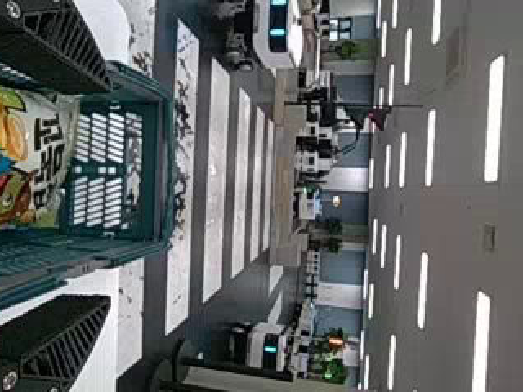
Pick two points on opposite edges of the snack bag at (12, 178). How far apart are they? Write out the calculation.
Physical span ≈ 14.5 cm
Edges: (12, 90), (12, 227)
Span in the image = 227 - 90 = 137 px
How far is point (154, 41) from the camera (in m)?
2.171
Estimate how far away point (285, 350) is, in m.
3.992
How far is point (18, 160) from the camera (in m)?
0.353
